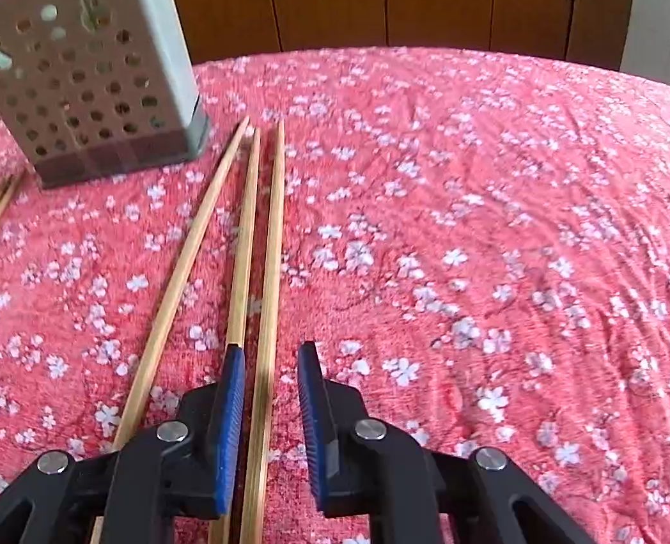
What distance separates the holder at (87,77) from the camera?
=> 6.6 inches
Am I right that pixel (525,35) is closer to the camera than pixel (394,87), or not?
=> no
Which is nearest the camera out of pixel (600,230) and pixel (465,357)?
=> pixel (465,357)
